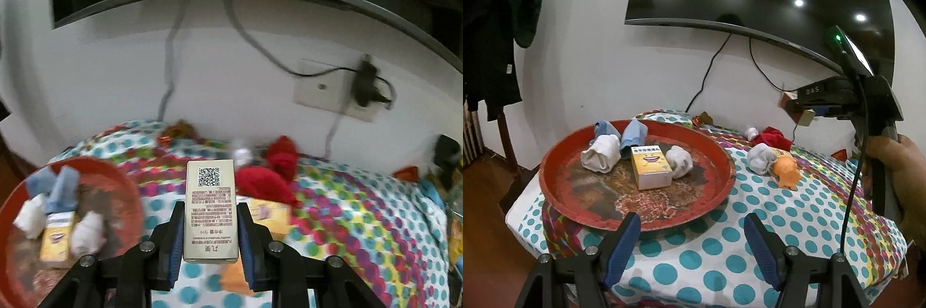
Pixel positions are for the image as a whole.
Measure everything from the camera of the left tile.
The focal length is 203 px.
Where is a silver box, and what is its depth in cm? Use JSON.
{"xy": [211, 213], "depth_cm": 10.6}
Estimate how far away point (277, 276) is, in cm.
6.5
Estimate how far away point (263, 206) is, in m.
0.273
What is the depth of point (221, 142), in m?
0.444
